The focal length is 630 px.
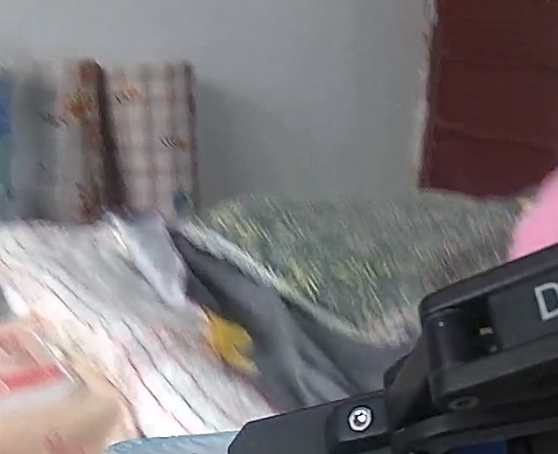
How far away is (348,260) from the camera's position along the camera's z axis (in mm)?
604

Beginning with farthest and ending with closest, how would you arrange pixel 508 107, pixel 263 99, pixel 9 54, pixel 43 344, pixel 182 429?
pixel 508 107 → pixel 263 99 → pixel 9 54 → pixel 43 344 → pixel 182 429

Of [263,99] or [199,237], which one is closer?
[199,237]

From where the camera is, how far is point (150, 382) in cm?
34.9

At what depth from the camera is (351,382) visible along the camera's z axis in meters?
0.39

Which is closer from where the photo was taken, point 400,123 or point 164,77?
point 164,77

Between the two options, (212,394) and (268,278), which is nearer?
(212,394)

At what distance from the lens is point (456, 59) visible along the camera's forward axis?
2.86 metres

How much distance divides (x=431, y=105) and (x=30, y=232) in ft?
8.84

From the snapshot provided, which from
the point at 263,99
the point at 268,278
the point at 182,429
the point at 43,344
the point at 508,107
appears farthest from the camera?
the point at 508,107

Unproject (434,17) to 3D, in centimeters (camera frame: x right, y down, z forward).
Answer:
(76.5, -104.7, 292.0)

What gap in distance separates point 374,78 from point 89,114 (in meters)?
1.41

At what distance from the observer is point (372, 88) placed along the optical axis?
2757 millimetres

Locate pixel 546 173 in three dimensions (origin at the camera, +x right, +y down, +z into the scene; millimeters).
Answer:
(1166, -270, 2581)

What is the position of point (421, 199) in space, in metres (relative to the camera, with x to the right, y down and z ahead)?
(0.191, -0.041, 0.837)

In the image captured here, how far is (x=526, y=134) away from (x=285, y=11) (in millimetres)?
1169

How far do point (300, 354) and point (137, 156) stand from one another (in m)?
1.61

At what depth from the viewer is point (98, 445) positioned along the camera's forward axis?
0.33 metres

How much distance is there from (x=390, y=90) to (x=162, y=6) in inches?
48.11

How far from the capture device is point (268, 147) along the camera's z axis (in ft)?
7.98

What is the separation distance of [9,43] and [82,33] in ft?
0.79

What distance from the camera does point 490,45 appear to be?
2719 millimetres

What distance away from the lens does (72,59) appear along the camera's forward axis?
6.075ft
